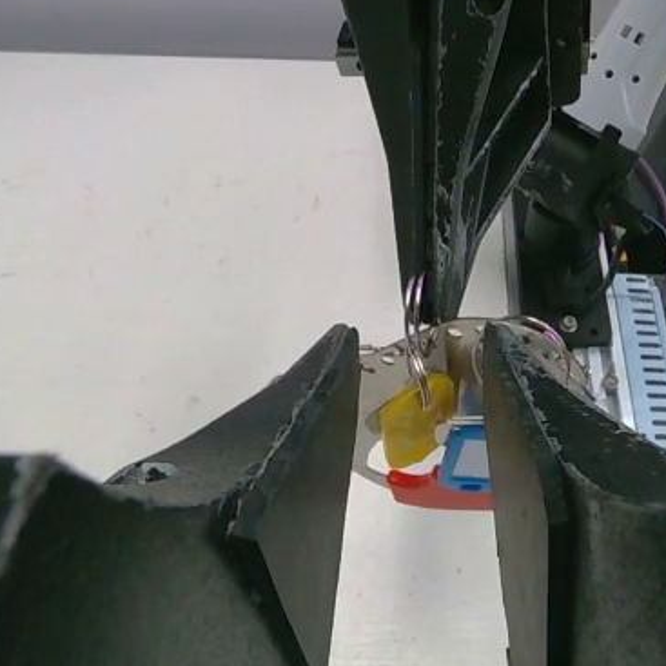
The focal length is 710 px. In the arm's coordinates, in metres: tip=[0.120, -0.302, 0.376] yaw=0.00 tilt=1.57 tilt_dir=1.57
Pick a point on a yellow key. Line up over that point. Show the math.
Yellow key: at (409, 425)
Going straight down, the gripper lands at: (422, 444)
Offset right in the image ≈ -0.004 m
Offset up in the image ≈ 0.004 m
Image right, in the arm's axes = (cos(yaw), sin(yaw)) = (cos(0.00), sin(0.00)) = (1.000, 0.000)
Image up, in the arm's axes = (-sin(yaw), cos(yaw)) = (0.000, 1.000)
Move = offset right × image right + offset up × image up = -0.004 × (1.000, 0.000) + 0.004 × (0.000, 1.000) = (-0.004, 0.004) m
New position = tip + move = (0.120, -0.302) + (-0.004, 0.004) = (0.116, -0.298) m
Length of the move = √((-0.004)² + 0.004²) = 0.006 m
Lined up before moving (within 0.02 m)? 0.006 < 0.02, so yes
